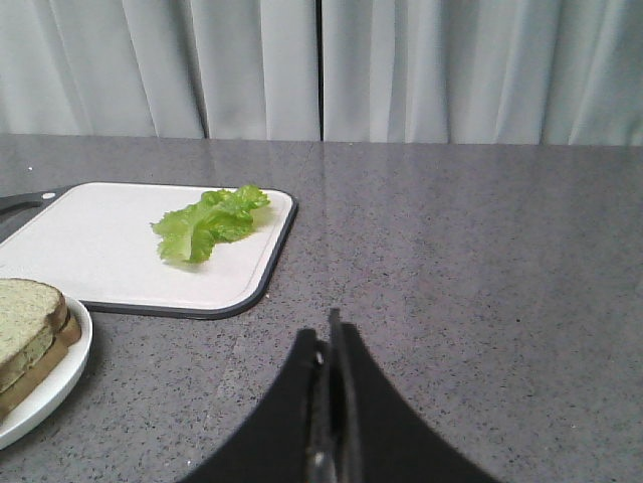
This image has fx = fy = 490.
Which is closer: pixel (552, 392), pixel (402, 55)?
pixel (552, 392)
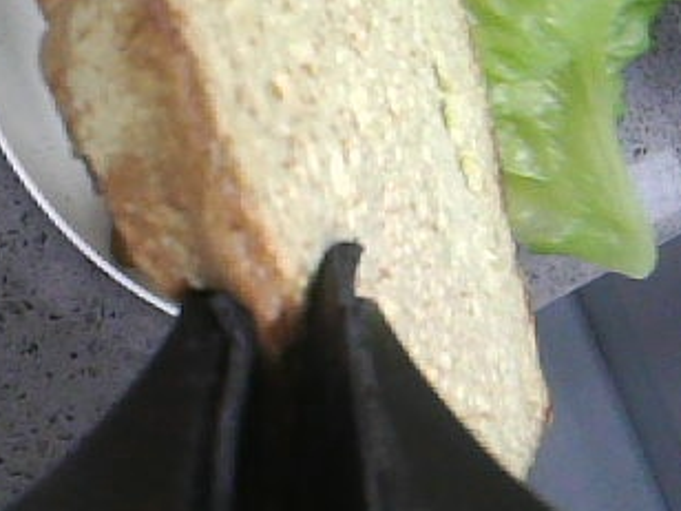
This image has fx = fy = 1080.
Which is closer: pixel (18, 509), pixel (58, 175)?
pixel (18, 509)
